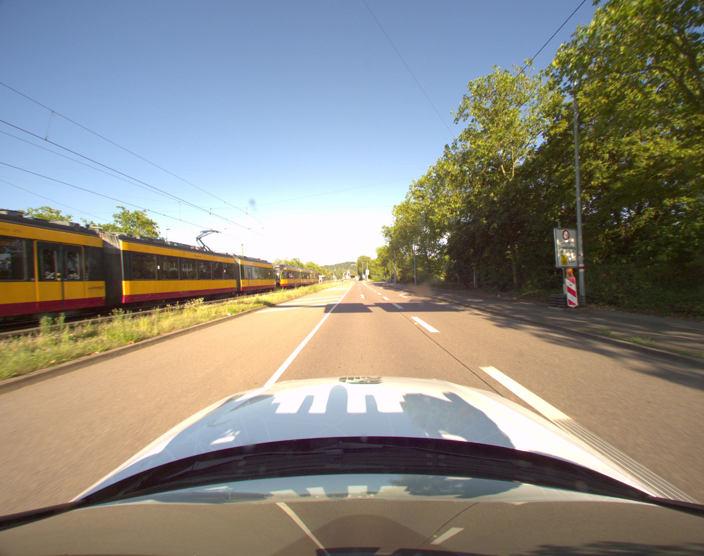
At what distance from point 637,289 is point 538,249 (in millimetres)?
5165

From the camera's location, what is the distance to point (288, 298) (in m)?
18.2

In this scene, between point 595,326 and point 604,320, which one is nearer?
point 595,326

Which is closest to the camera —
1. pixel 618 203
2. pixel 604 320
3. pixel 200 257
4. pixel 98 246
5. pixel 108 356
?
pixel 108 356

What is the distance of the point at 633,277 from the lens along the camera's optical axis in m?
9.41

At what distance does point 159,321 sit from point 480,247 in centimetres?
1985

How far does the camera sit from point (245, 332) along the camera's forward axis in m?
7.37

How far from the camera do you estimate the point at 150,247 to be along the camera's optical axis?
13.7m

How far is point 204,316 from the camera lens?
890 centimetres

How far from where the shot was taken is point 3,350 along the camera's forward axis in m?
4.76

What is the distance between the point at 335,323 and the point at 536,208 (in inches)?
508

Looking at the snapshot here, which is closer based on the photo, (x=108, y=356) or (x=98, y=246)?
(x=108, y=356)

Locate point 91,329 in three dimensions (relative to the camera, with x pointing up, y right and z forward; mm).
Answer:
(-1278, -6420, 6379)

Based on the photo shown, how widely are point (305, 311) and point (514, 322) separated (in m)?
8.46

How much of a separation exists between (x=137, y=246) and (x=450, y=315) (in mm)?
14976

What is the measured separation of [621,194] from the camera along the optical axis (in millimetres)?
10158

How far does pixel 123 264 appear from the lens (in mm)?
12181

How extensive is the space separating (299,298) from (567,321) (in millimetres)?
16412

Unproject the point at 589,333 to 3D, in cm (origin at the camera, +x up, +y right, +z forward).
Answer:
(-141, 579, 657)

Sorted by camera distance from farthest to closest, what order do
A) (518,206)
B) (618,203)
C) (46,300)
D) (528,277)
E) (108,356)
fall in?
(528,277) → (518,206) → (618,203) → (46,300) → (108,356)

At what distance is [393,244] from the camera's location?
48712 millimetres

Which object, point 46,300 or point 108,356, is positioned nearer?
point 108,356

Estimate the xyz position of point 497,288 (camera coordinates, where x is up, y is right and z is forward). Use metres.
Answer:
(-0.83, 9.95, 18.71)
